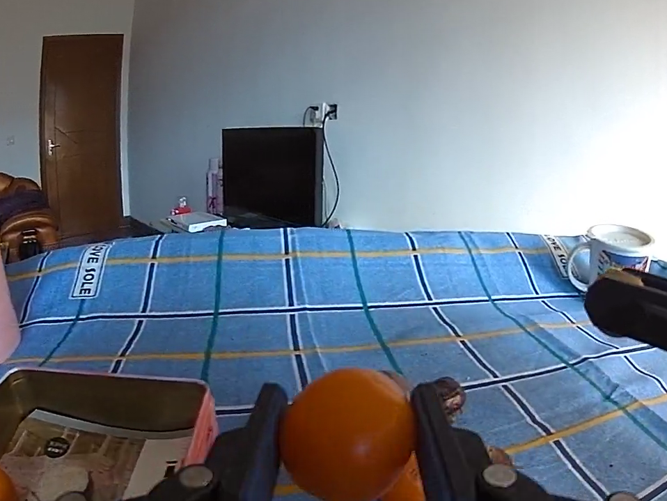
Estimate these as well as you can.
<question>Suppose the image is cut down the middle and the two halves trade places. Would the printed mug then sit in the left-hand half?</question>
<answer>Yes.</answer>
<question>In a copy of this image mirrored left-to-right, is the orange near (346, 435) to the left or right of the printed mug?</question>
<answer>Right.</answer>
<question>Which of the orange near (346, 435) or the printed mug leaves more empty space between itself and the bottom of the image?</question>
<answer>The printed mug.</answer>
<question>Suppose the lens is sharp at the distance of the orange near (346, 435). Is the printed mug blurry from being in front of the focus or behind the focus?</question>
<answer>Behind the focus.</answer>
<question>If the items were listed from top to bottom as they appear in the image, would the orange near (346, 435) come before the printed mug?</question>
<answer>No.</answer>
